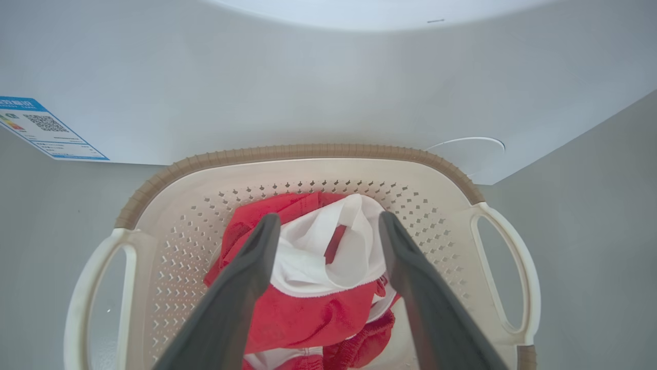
### Guess how far the point at x=122, y=116 is from the lens. A rough figure will do.
About 21 centimetres.

### What margin of depth does the point at x=72, y=264 have over the point at x=438, y=99? A rough figure will do.
Close to 8 centimetres.

### i need the depth for the point at x=81, y=107
A rough figure will do.
It's about 20 centimetres away.

### Need the closer of the point at x=279, y=44 and the point at x=446, y=88 to the camera.
The point at x=279, y=44, it seems.

### What is the direct line distance between the point at x=279, y=44 and the point at x=446, y=88? A rough figure will do.
That's roughly 13 centimetres.

